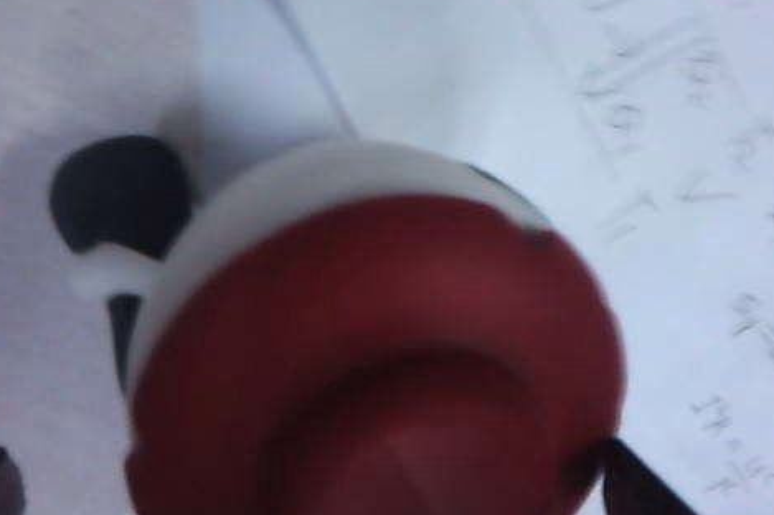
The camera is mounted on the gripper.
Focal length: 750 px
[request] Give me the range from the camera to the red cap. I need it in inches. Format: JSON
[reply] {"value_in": 3.2}
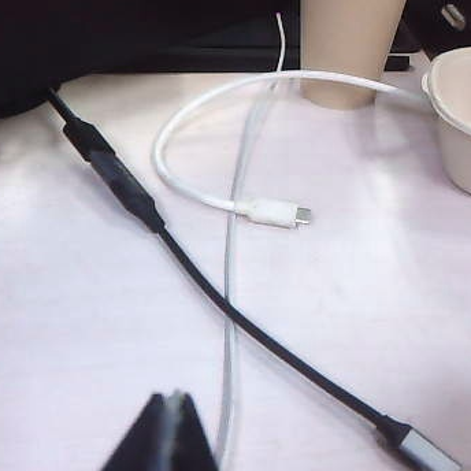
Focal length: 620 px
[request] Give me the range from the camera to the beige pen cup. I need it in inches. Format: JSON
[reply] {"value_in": 14.5}
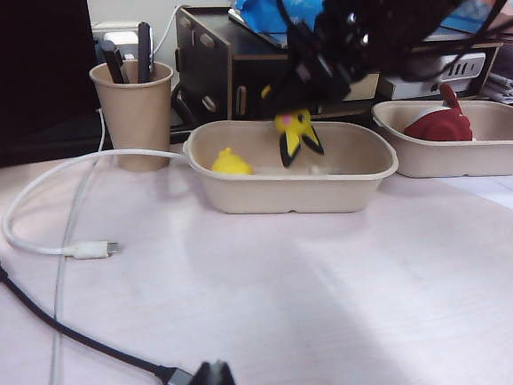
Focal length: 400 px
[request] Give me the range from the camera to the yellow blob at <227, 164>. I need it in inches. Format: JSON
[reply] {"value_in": 13.7}
